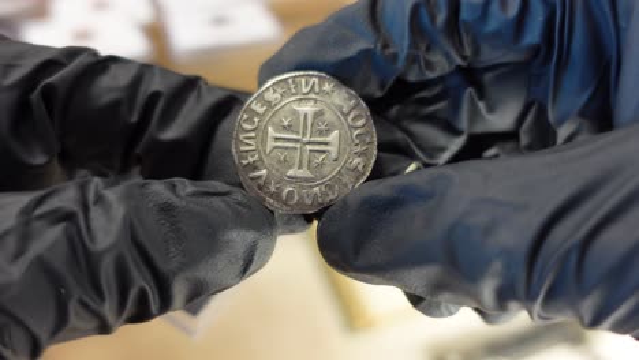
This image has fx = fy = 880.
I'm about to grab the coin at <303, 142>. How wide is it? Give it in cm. Probably around 2.8 cm.
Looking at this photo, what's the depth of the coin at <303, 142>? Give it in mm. Depth: 170 mm.
